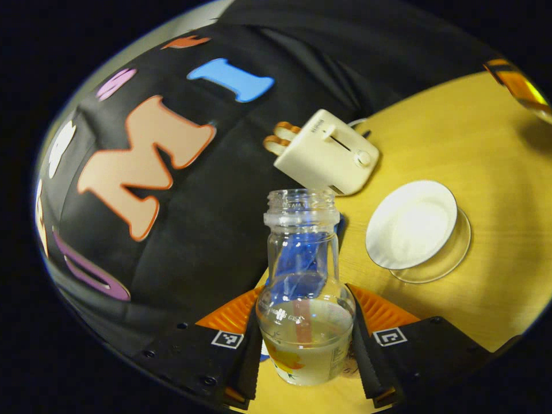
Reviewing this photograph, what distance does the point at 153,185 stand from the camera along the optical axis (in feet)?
1.384

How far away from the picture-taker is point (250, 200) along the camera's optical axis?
516mm

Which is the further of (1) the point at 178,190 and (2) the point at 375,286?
(1) the point at 178,190

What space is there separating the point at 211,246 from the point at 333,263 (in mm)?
452

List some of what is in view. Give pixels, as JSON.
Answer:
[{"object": "table", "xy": [501, 189]}, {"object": "open teacup", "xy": [412, 224]}, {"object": "water bottle", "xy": [304, 288]}]

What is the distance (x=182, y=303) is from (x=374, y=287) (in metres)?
0.540

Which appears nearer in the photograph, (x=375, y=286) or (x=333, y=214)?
(x=333, y=214)

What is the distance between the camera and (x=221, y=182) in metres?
0.493

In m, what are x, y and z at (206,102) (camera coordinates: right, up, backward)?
(-0.222, 0.351, -0.440)

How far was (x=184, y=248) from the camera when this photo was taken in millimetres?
458

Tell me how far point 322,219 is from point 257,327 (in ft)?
0.258

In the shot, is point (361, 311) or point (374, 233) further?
point (374, 233)

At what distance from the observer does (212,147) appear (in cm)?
48.0

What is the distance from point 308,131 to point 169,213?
41.3cm

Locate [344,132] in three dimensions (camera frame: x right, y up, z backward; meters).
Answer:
(0.124, 0.161, -0.302)

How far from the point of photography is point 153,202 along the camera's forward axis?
42.6 centimetres

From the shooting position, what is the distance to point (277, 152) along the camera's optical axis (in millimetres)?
406

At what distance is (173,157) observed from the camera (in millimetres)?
441
